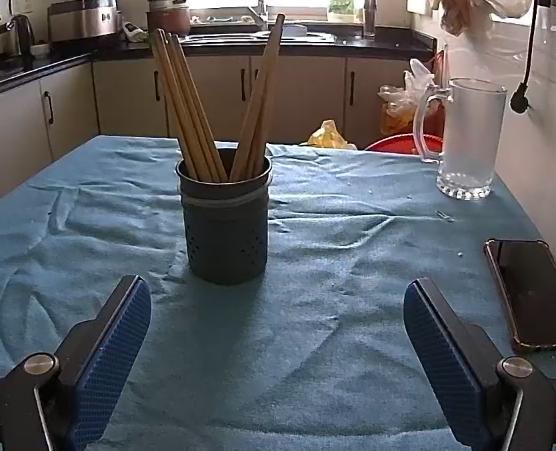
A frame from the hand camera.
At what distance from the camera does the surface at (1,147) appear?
Looks like 111.7 cm.
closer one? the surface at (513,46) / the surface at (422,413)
The nearer one is the surface at (422,413).
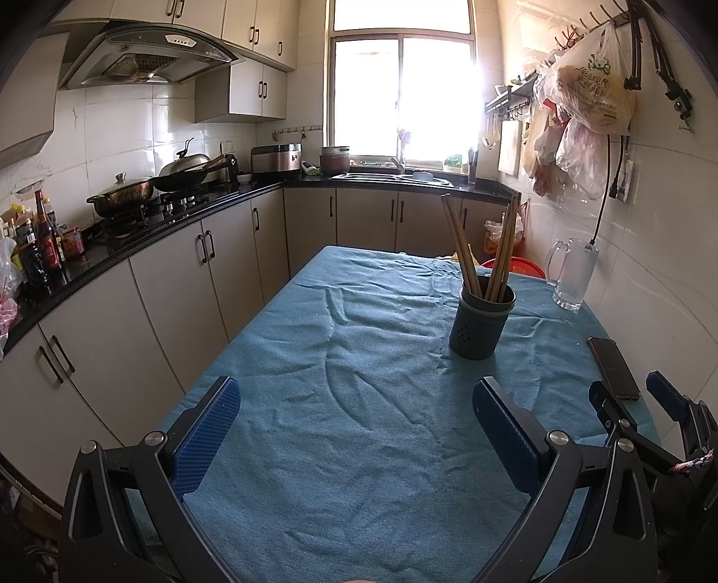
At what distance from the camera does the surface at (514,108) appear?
Looks like 116.5 cm.
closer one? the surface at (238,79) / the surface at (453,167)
The nearer one is the surface at (238,79).
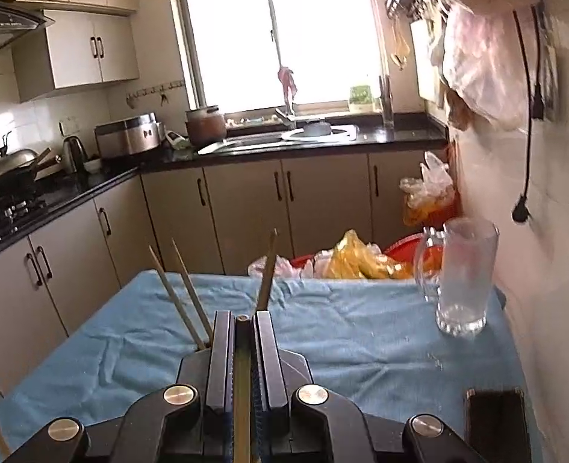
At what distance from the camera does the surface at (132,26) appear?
Looks like 193.8 cm.
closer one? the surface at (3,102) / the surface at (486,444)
The nearer one is the surface at (486,444).
